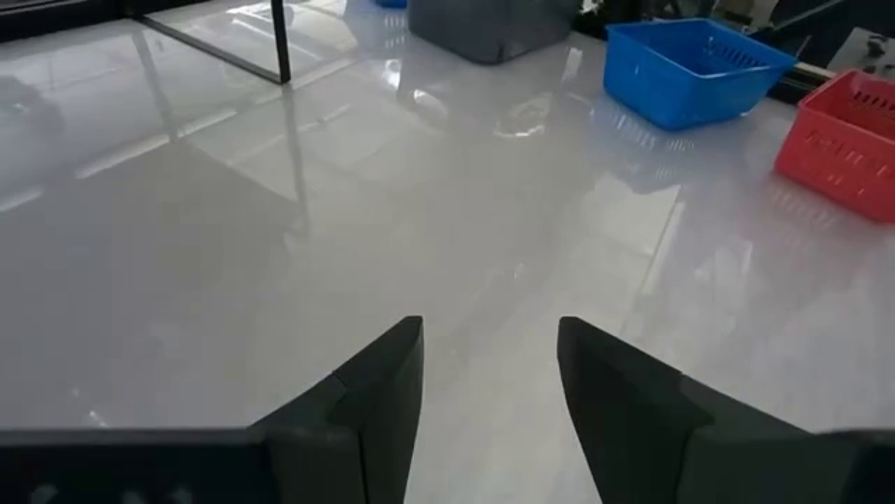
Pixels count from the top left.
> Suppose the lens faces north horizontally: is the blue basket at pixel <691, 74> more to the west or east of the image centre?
east
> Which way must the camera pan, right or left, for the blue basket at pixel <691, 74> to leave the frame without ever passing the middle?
left
